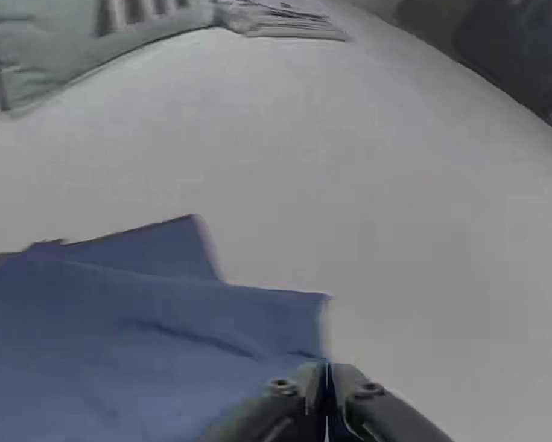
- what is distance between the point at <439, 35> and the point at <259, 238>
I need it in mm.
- 1935 mm
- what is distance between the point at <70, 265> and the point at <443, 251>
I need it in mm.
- 366 mm
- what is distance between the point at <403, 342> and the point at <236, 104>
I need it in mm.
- 334 mm
